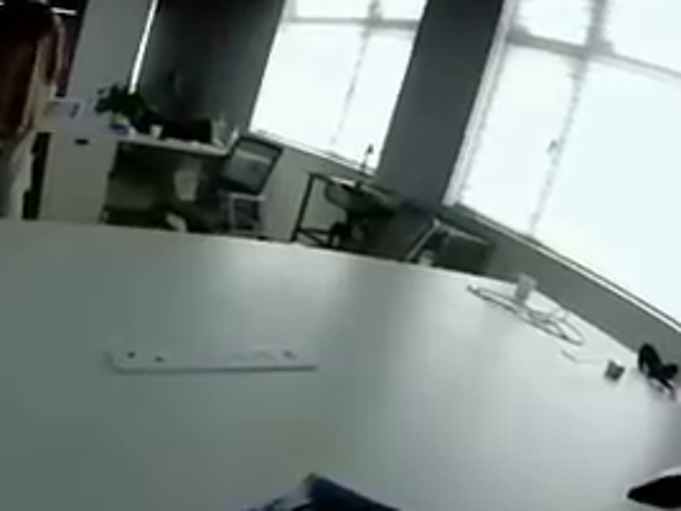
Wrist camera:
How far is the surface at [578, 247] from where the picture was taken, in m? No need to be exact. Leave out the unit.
2.6
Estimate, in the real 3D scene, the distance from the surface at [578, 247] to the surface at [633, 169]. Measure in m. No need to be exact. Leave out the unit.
0.5
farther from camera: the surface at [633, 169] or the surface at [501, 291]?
surface at [633, 169]
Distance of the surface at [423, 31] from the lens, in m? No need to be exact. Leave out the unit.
3.4
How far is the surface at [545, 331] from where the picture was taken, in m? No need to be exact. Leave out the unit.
1.5
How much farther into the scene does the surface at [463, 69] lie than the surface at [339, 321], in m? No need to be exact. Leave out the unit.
2.2
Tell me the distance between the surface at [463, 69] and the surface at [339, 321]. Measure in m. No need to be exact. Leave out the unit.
2.6
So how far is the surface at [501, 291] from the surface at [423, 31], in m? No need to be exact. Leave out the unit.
2.2
